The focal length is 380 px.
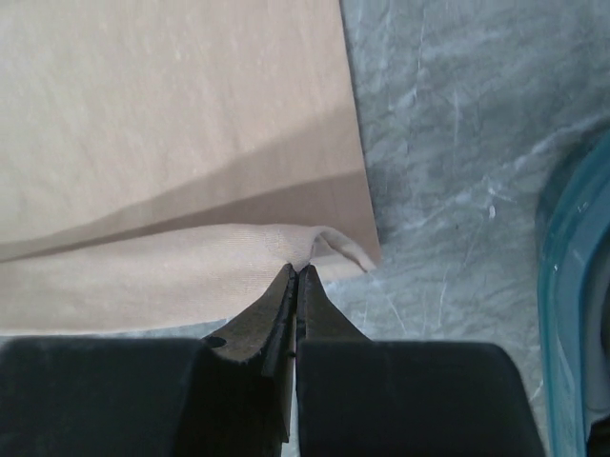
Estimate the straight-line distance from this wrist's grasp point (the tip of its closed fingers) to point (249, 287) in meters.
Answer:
0.093

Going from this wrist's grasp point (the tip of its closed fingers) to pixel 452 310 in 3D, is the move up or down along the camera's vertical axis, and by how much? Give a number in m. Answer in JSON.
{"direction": "down", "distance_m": 0.038}

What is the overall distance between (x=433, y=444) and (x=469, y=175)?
207 mm

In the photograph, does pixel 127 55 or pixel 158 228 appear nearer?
pixel 127 55

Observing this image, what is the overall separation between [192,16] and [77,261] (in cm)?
18.4

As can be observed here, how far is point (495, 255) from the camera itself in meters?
0.231

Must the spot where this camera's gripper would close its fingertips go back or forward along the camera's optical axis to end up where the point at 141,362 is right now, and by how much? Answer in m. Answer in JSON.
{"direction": "back", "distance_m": 0.117}

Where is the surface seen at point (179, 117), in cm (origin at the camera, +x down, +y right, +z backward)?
(-6.5, -7.9, -22.2)

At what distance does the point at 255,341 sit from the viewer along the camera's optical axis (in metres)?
0.075

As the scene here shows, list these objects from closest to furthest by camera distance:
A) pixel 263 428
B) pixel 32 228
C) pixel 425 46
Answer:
1. pixel 263 428
2. pixel 425 46
3. pixel 32 228

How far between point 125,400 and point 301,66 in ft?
0.656

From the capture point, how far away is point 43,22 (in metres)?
0.210

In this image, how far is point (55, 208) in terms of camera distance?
0.844ft

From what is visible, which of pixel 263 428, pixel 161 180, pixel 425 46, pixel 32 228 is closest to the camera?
pixel 263 428

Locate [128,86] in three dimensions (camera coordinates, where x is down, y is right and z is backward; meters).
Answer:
(-0.083, -0.108, -0.218)

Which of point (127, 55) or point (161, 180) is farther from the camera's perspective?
point (161, 180)

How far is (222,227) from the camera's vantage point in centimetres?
22.5

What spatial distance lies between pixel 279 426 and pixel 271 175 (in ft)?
0.570

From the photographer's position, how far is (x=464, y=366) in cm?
3.2

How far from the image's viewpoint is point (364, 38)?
0.636 feet

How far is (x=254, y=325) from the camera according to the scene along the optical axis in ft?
0.280

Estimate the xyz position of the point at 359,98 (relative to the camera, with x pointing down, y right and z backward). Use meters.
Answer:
(-0.070, 0.026, -0.205)

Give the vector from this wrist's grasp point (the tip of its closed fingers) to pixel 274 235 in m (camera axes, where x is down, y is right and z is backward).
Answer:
(-0.013, -0.016, -0.060)

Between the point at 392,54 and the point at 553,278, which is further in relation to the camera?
the point at 392,54

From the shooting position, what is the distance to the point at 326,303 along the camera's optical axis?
0.332 feet

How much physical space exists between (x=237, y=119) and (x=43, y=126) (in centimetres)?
12.8

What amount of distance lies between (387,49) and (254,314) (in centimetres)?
16.2
